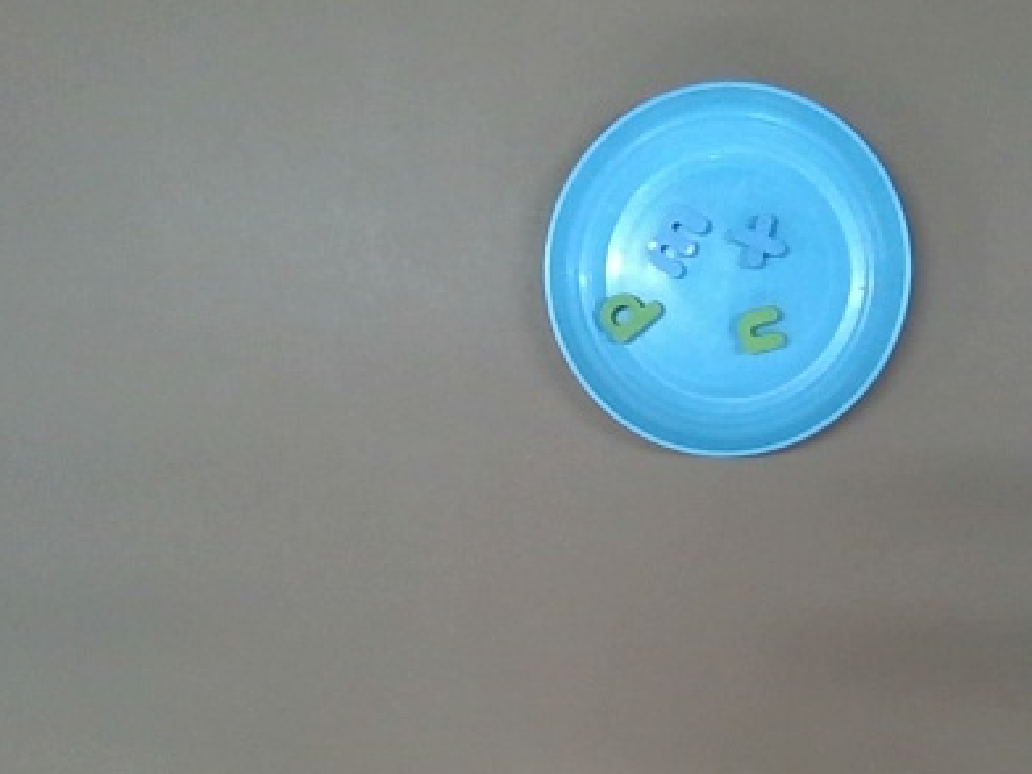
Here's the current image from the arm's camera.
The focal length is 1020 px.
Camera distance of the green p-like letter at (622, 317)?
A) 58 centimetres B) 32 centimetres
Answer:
A
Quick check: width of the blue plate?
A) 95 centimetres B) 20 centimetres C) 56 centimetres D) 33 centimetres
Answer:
B
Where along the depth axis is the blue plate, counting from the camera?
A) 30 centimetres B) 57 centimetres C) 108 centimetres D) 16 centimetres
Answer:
B
